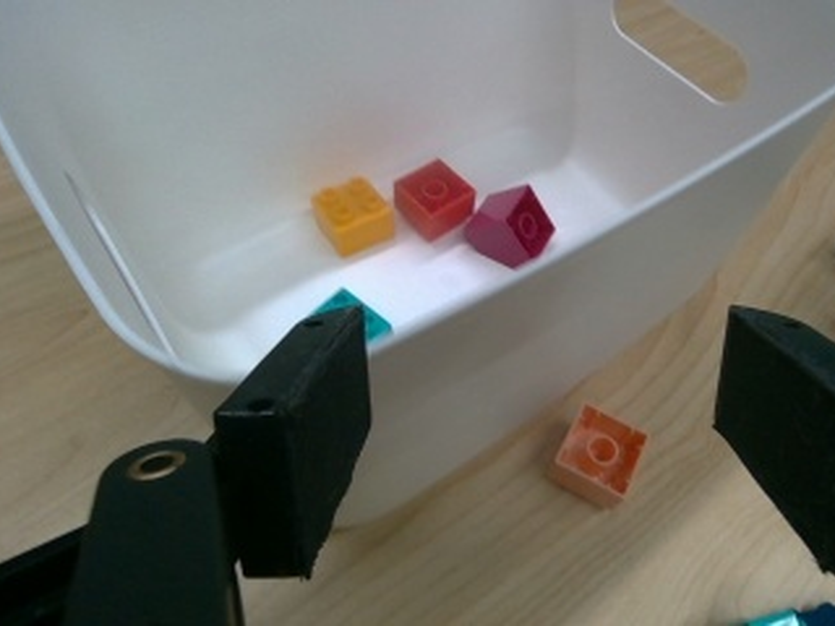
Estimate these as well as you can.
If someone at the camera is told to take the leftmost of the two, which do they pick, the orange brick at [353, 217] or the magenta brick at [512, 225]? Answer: the orange brick
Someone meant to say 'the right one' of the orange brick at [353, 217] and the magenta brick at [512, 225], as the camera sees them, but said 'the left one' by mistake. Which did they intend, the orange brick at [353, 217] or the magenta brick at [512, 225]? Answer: the magenta brick
